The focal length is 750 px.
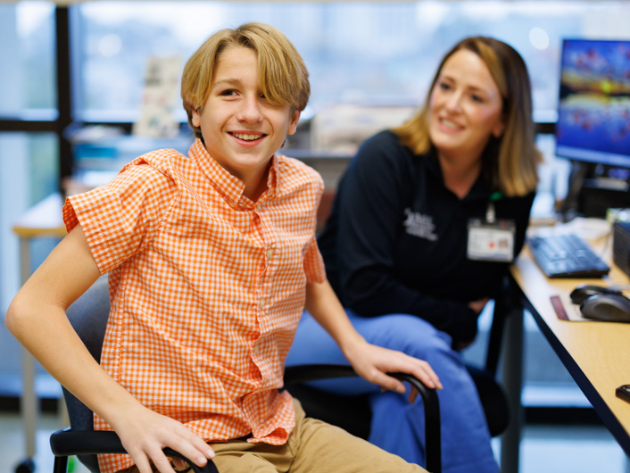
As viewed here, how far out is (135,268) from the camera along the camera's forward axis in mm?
1275

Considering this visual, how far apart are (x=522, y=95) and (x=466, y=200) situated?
327mm

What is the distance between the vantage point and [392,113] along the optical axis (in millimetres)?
2602

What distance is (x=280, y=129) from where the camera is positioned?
1.35m

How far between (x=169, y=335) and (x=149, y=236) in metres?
0.18

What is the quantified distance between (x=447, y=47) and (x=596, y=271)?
121 cm

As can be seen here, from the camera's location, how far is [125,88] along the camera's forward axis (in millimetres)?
2817

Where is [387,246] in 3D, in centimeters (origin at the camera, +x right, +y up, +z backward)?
(18, -3, -189)

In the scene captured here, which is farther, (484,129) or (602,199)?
(602,199)

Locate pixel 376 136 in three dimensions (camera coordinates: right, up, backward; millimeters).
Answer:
(163, 265, -1998)

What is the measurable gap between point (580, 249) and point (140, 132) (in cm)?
142

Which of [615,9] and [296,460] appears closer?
[296,460]

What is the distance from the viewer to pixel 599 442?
2702 millimetres

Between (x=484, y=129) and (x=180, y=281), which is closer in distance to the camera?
(x=180, y=281)

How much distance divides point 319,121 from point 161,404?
149 centimetres

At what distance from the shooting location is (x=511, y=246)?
1.93m

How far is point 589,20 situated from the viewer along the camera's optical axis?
106 inches

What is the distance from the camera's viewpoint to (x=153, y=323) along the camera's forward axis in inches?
49.9

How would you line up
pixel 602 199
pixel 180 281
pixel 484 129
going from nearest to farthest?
pixel 180 281 < pixel 484 129 < pixel 602 199

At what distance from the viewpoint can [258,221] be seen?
1.37m

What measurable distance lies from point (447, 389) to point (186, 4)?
1781 mm

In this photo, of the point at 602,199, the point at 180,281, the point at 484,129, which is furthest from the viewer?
the point at 602,199

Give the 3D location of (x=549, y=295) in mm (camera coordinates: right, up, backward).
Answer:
(542, -137, -1743)
